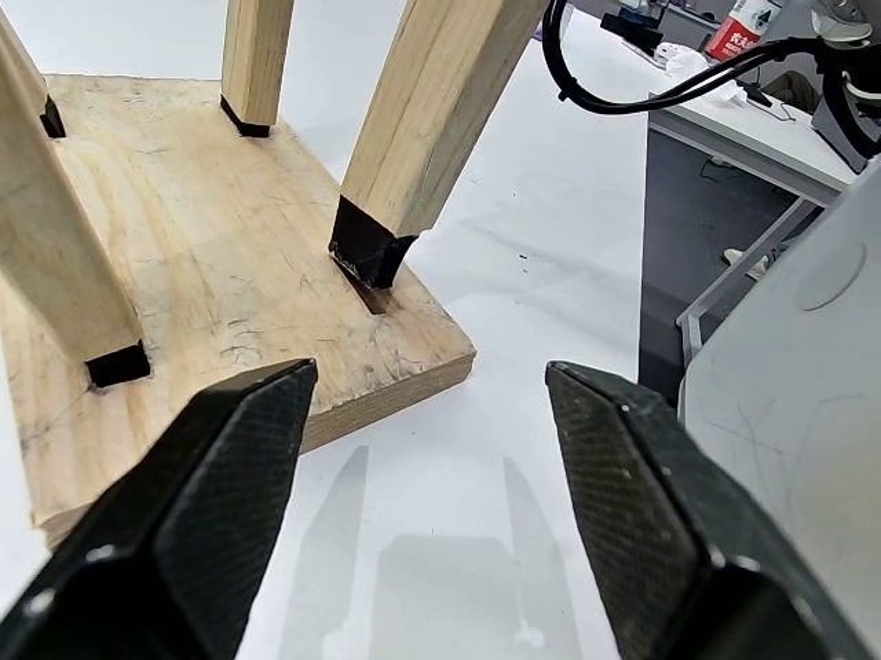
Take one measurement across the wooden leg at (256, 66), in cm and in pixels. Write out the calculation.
True size ≈ 3.0 cm
Endpoints: (224, 64), (283, 69)
Apparent size = sqrt((283 - 224)^2 + (69 - 64)^2) = 59 px
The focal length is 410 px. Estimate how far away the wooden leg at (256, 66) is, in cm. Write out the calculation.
Depth = focal length * true size / apparent size = 410 * 3.0 / 59 = 20.8 cm
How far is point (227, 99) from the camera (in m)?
0.225
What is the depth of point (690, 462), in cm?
5.8
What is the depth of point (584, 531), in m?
0.082
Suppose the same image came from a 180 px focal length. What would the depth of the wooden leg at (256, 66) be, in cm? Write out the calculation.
Depth = focal length * true size / apparent size = 180 * 3.0 / 59 = 9.2 cm
